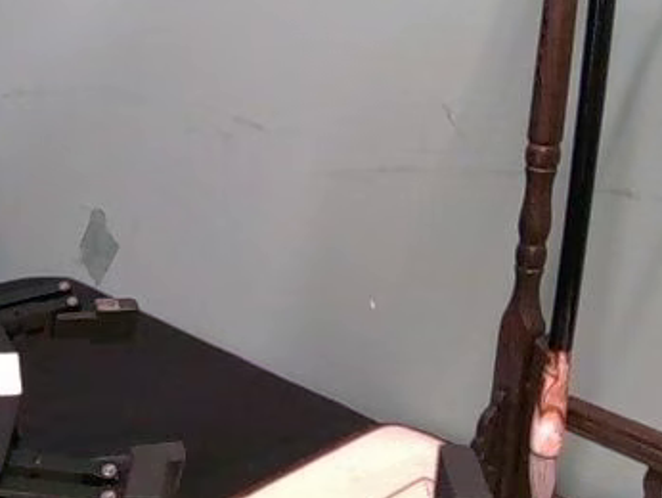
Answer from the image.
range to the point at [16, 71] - 75.8 cm
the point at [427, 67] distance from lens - 45.3 cm
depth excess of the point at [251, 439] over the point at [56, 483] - 24.5 cm
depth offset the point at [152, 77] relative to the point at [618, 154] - 23.0 cm
